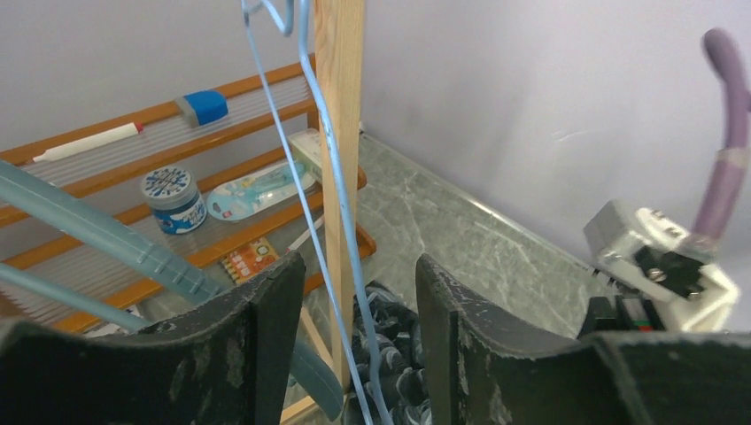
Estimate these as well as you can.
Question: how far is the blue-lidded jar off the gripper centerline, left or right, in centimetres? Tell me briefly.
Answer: 25.1 cm left to line up with the blue-lidded jar.

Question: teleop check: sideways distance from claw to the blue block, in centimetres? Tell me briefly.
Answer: Probably 20.4 cm left.

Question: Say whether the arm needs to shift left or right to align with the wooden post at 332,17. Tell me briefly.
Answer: Confirmed: left.

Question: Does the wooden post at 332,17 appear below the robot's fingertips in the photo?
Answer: No.

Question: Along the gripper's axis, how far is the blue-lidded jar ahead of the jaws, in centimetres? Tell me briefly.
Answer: Approximately 24.0 cm.

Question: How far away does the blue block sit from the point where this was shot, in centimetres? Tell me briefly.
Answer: Roughly 45.7 cm from the viewpoint.

